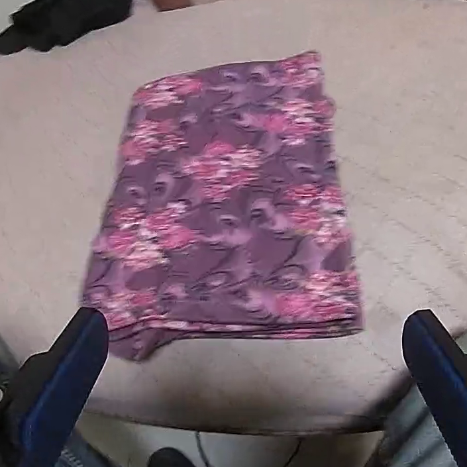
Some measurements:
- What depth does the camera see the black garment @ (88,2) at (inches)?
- About 27.5in
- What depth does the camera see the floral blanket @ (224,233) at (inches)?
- About 12.1in
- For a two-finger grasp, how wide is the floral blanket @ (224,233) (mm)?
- About 201mm
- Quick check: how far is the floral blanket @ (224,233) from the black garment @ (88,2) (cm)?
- About 65.2cm
